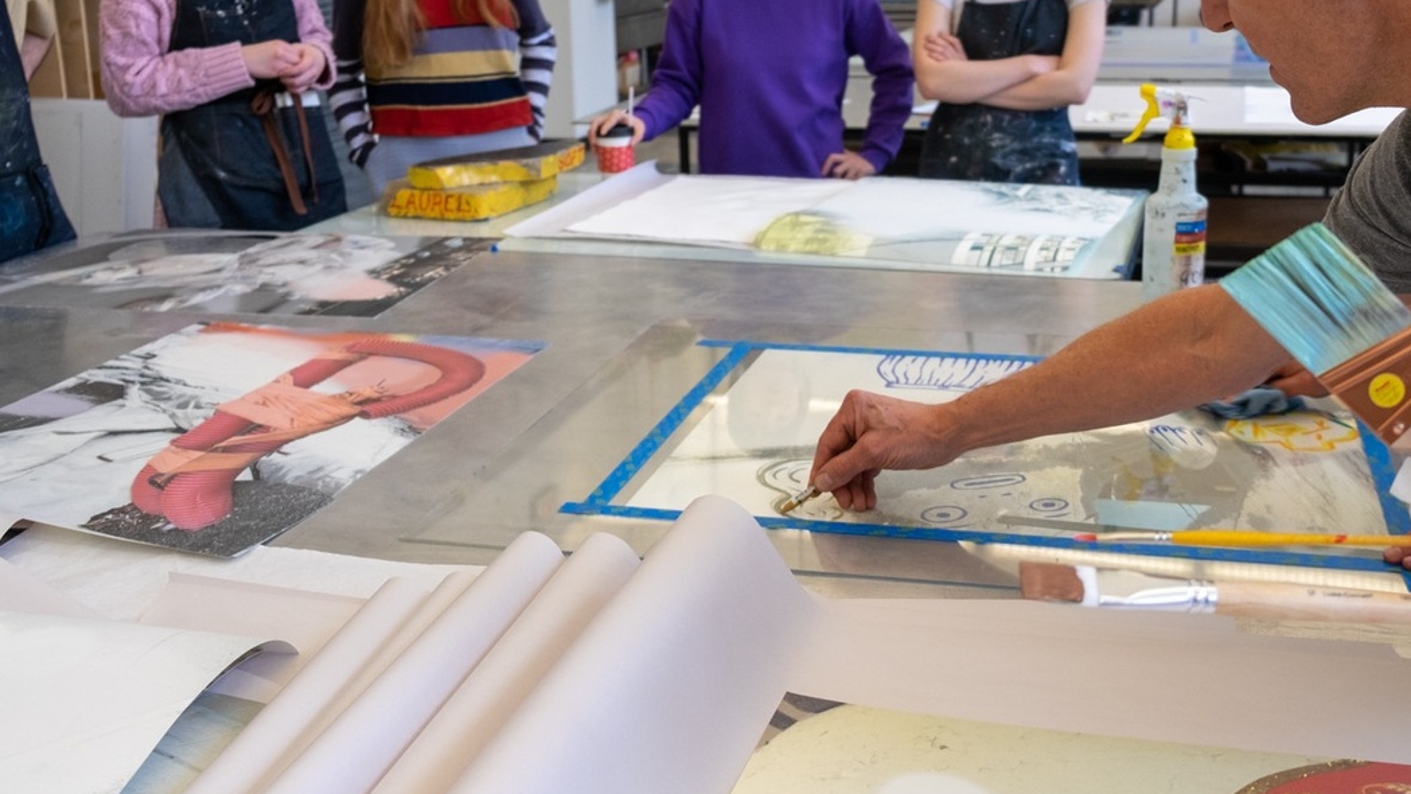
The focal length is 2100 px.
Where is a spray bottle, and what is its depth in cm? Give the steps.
Location: (1173, 203)
Endpoints: (1169, 90), (1176, 288)
Size in pixels = √((1176 − 1169)² + (288 − 90)²) = 198 px
Actual size ≈ 25.3 cm
Depth = focal length × actual size / size in pixels = 2100 × 25.3 / 198 = 268.3 cm
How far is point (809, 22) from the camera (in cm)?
382.2
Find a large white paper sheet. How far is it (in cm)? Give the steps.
Location: (862, 218)
Endpoints: (509, 230), (1130, 230)
Size in pixels = 1130 − 509 = 621 px
Actual size ≈ 90.7 cm
Depth = focal length × actual size / size in pixels = 2100 × 90.7 / 621 = 306.7 cm
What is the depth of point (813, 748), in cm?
168.9
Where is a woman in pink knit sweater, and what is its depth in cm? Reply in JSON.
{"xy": [222, 35], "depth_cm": 363.5}
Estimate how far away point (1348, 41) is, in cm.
180.4
